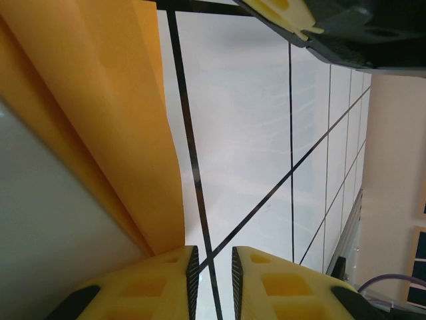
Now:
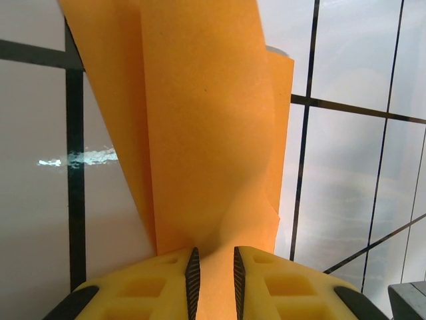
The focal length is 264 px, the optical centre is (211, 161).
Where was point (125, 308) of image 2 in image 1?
on the gripper
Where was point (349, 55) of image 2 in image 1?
out of view
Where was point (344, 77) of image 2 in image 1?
out of view
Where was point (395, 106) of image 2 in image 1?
out of view
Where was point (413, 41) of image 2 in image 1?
out of view
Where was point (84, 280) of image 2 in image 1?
on the gripper
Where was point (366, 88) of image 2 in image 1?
out of view
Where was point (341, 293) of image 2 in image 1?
on the gripper
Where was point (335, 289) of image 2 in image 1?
on the gripper
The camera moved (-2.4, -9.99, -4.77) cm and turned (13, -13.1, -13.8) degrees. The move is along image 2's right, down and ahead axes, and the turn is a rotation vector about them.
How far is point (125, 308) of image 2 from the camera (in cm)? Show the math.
Same point in image 1: it moves with the camera, so can't triangulate
Depth by eye ≈ 5.8 cm
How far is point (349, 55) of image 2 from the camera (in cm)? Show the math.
Same point in image 1: out of view, so can't triangulate
Depth by eye ≈ 14.3 cm
